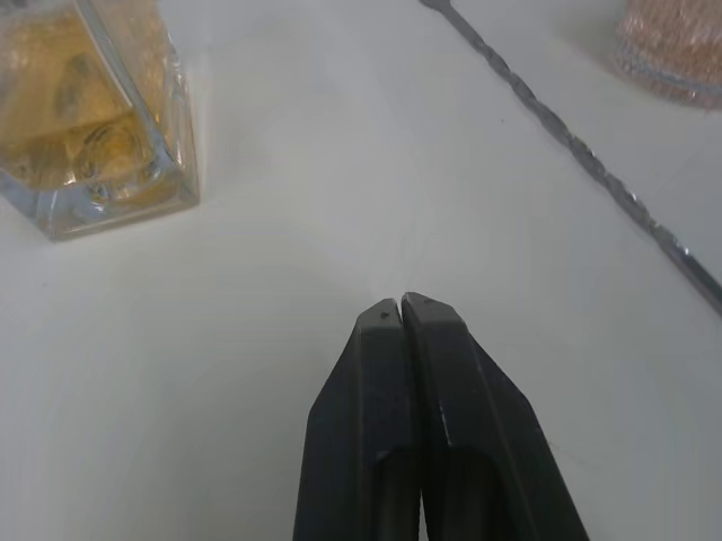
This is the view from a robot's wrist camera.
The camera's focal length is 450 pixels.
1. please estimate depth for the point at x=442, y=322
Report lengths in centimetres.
7.6 centimetres
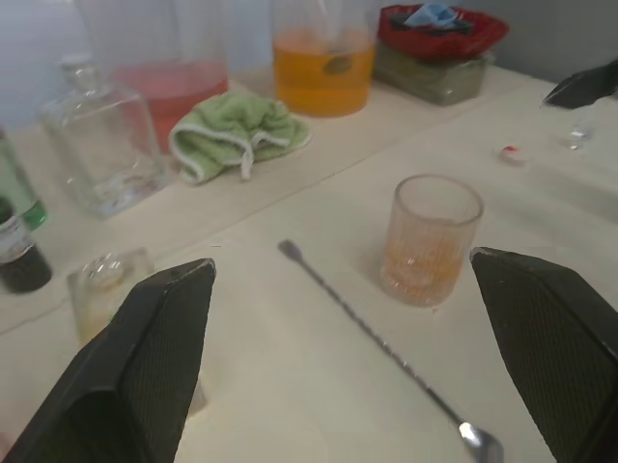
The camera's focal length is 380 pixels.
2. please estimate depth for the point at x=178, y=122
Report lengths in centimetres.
46.7 centimetres
